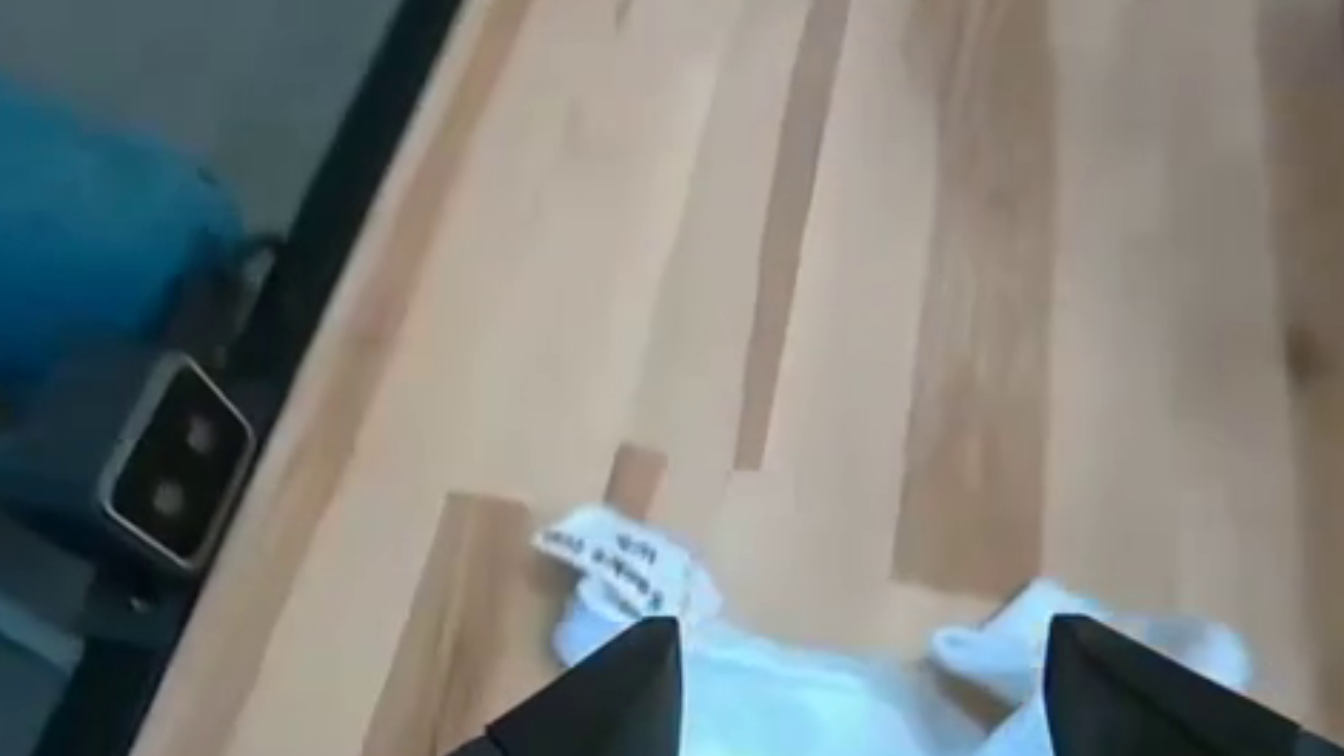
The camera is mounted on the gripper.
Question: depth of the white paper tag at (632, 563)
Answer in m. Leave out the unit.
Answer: 0.246

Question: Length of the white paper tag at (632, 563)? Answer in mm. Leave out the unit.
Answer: 51

